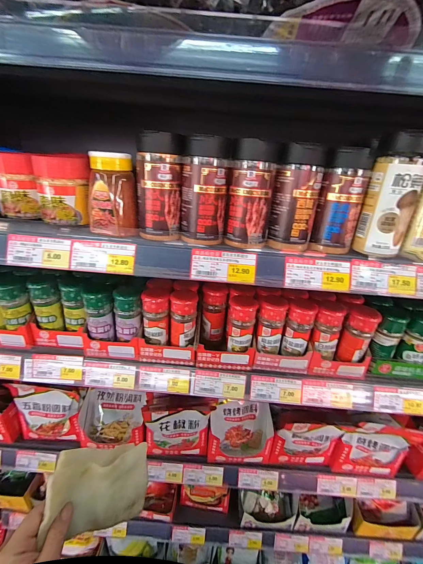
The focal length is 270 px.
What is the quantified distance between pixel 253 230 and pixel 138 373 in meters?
0.28

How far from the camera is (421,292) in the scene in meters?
0.33

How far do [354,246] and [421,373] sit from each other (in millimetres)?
244

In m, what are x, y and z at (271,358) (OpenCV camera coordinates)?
(0.093, 0.118, 0.415)

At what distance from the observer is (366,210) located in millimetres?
327

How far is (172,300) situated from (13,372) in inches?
11.10

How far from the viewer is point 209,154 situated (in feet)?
1.00

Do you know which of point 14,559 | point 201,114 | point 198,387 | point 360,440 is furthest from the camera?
point 201,114

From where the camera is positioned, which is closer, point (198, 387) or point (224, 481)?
point (198, 387)

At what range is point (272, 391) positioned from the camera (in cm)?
42.0

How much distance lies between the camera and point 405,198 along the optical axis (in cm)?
30.6

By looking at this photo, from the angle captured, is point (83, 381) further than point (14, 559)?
Yes

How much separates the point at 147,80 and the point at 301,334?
593mm

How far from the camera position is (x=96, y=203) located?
0.33 meters

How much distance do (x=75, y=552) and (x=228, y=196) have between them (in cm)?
102.9

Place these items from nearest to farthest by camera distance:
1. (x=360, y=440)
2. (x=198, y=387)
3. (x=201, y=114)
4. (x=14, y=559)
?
(x=14, y=559) → (x=198, y=387) → (x=360, y=440) → (x=201, y=114)

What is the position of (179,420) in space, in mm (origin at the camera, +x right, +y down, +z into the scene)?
(-58, 250, 490)

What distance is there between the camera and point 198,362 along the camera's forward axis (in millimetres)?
420

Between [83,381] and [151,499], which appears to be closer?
[83,381]

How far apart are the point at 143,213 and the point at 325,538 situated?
0.87 meters

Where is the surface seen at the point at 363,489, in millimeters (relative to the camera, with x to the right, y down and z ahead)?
(307, 418, 546)

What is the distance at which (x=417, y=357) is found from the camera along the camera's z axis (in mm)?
413

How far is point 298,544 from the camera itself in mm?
663
